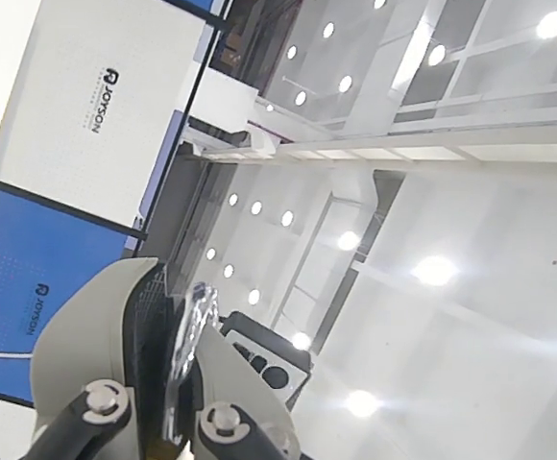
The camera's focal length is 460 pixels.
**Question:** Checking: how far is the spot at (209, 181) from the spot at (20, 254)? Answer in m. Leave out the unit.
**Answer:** 6.60

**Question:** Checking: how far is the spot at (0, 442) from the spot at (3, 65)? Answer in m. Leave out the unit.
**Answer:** 3.72

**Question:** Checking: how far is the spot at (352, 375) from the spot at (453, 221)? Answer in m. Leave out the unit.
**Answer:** 2.65

